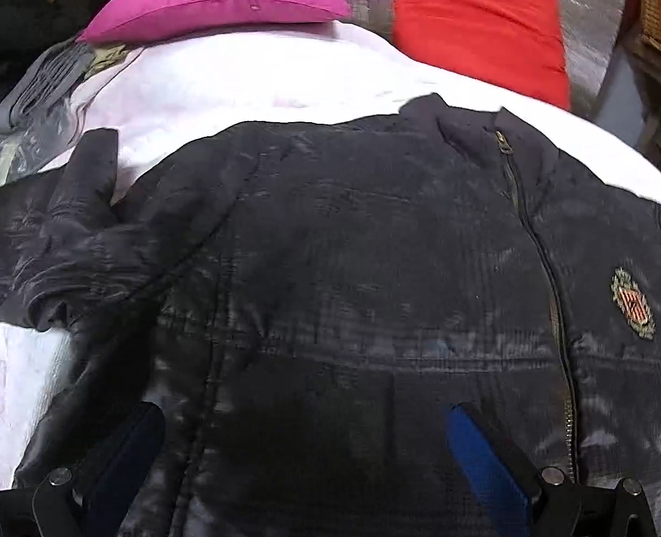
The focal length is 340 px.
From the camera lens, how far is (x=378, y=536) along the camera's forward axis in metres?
0.093

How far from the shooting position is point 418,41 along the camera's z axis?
49.7 centimetres

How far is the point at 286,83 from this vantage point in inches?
13.84

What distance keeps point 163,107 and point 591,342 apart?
467mm

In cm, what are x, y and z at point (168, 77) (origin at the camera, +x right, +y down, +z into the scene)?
(-20.8, -26.4, 35.8)

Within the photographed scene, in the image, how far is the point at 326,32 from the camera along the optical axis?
34.9 centimetres

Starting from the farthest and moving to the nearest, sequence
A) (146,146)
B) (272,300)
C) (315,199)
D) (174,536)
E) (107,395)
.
(146,146), (315,199), (272,300), (107,395), (174,536)

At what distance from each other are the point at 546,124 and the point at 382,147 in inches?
12.99

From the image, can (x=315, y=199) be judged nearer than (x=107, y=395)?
No

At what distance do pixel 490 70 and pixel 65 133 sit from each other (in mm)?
700

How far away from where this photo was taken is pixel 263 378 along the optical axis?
0.132 m

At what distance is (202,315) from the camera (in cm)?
14.3

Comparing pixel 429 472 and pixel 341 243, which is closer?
pixel 429 472

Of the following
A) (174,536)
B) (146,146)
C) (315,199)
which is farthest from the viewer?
(146,146)

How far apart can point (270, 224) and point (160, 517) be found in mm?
153

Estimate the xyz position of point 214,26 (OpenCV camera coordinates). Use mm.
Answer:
(-148, -341, 355)

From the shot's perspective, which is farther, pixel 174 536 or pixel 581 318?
pixel 581 318

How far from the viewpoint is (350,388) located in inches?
5.24

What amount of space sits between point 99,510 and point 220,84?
1.410 ft

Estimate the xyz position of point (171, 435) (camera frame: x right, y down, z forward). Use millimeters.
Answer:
(-64, 66, 112)

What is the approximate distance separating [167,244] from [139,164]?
0.425 feet

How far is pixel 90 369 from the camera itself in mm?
112

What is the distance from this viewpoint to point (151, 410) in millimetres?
91
